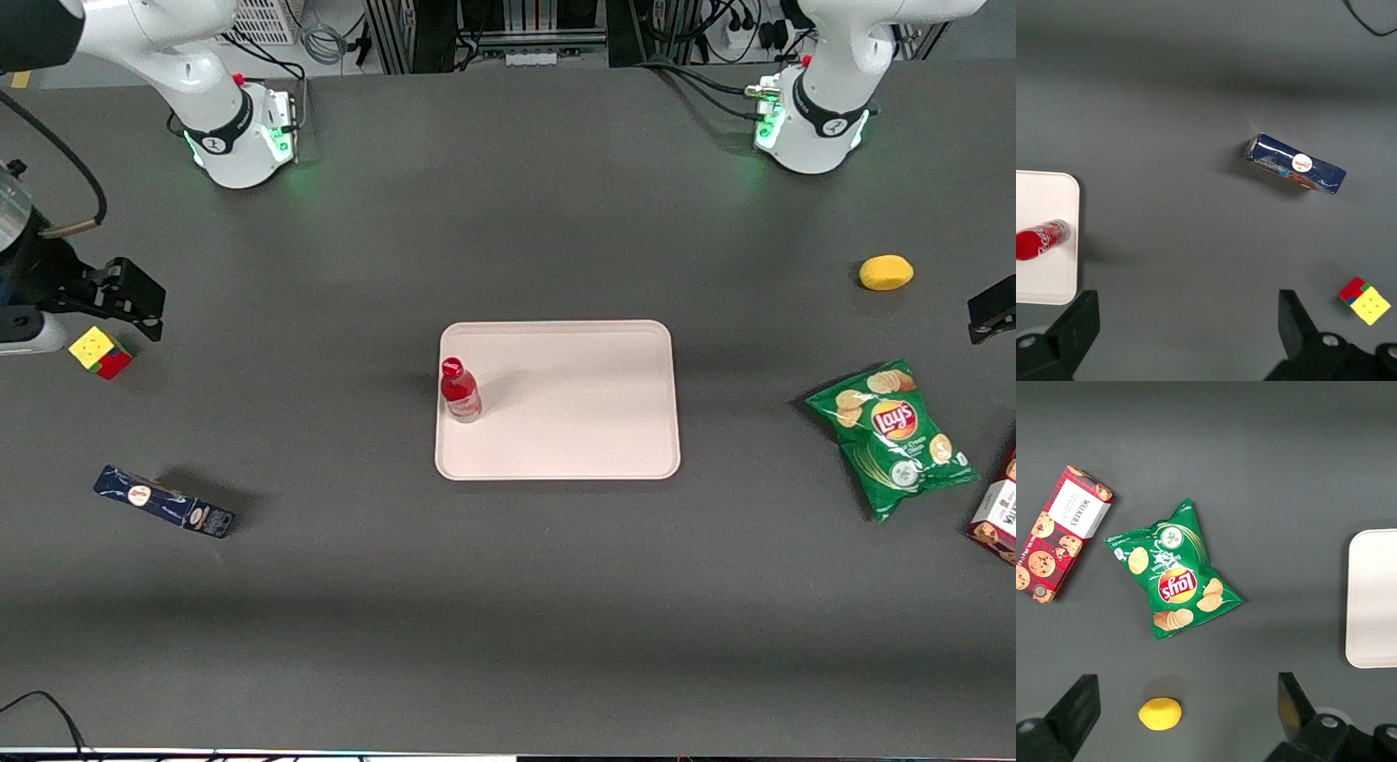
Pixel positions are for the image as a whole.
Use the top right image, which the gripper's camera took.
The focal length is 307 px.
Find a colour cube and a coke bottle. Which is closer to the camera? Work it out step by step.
Colour cube: at (1365, 301), depth ≈ 58.3 cm
Coke bottle: at (1027, 243), depth ≈ 48.5 cm
Comparison: 48.5 < 58.3
Answer: coke bottle
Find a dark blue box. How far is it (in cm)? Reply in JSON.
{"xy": [1294, 164], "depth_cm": 49.2}
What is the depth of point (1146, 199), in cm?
61.6
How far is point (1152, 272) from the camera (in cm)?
62.5
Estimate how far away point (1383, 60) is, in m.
0.61
